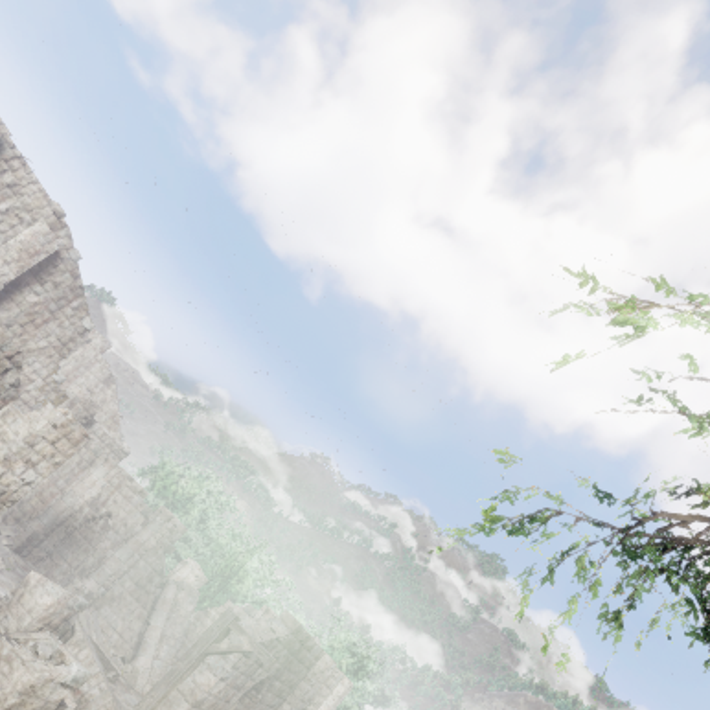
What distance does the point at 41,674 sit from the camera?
1002 centimetres

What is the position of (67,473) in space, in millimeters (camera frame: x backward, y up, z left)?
(-30362, -6380, 14893)

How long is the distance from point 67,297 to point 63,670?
23205 millimetres

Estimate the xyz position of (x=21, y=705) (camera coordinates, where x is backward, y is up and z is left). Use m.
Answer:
(-9.94, -6.33, 6.00)

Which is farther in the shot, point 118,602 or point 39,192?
point 39,192

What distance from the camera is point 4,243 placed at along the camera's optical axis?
27.0m

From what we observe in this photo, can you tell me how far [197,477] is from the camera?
45820 millimetres

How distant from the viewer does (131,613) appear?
25012 millimetres

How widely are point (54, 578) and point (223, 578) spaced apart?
1024 centimetres

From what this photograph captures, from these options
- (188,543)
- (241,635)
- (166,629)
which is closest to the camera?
(241,635)

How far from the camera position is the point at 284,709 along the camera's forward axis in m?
21.3

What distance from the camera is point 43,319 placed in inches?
1171

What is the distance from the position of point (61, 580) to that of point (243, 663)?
14075mm

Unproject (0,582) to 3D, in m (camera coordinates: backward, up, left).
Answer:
(-21.04, -8.48, 13.02)

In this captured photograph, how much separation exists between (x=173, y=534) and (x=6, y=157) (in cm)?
1750

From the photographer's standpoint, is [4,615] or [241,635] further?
[4,615]

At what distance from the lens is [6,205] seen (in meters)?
26.5

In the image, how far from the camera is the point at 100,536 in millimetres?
28025

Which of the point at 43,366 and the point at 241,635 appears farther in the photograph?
the point at 43,366

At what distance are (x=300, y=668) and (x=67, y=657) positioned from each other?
1226cm

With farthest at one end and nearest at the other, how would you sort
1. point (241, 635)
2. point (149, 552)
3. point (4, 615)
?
point (149, 552) → point (4, 615) → point (241, 635)

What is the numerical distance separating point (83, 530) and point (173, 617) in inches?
285

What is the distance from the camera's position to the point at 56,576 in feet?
88.3
